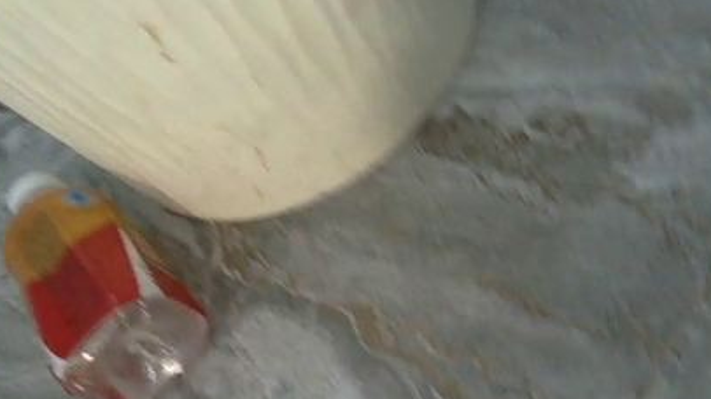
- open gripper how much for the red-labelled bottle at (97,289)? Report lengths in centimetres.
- 5.5 cm
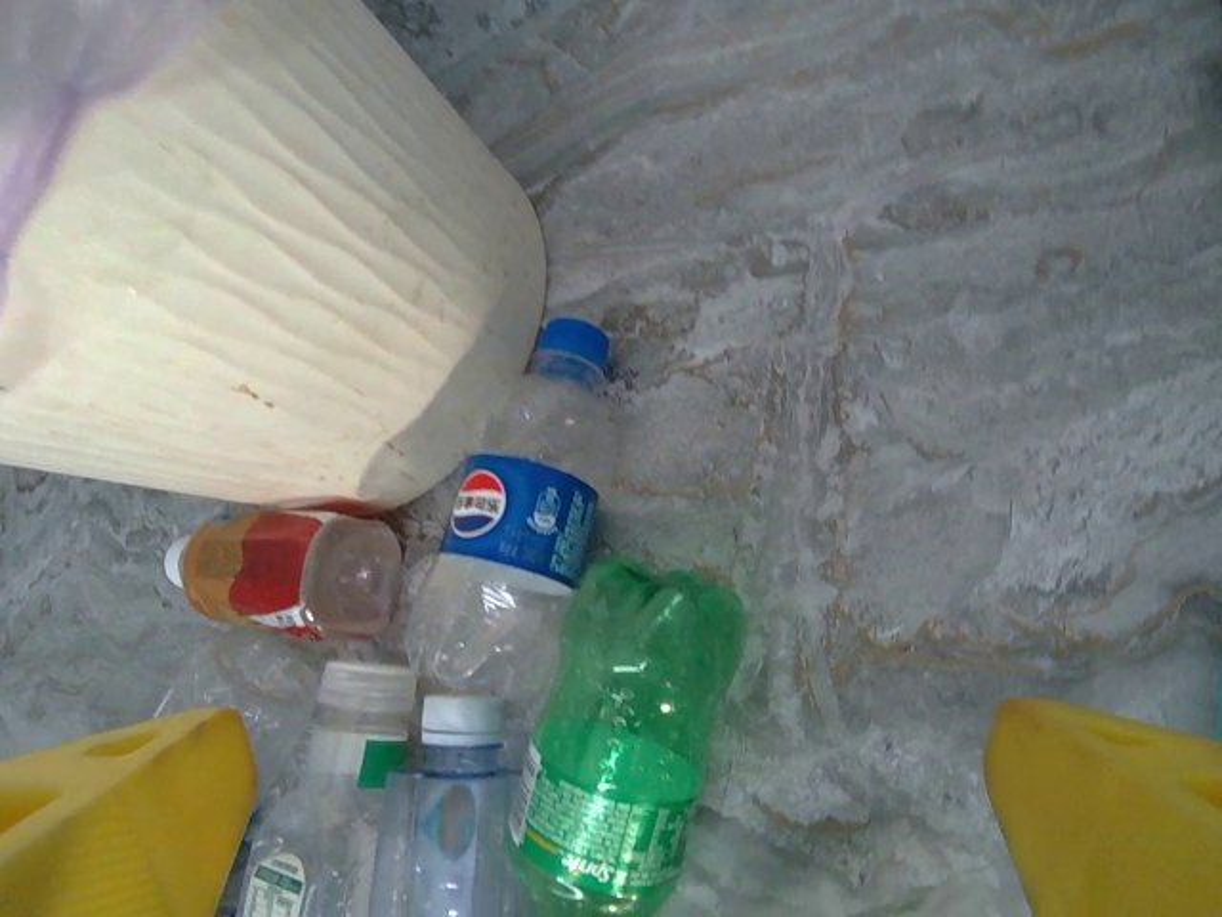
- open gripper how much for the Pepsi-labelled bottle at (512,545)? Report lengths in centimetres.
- 5.3 cm
